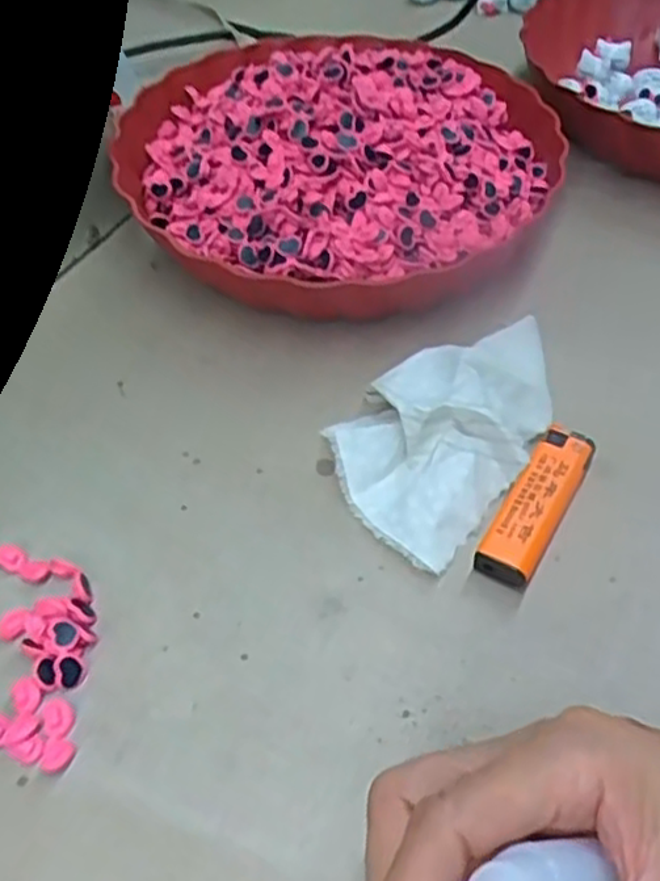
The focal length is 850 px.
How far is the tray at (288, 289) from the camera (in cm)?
47.1
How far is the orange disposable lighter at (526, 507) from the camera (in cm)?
35.8
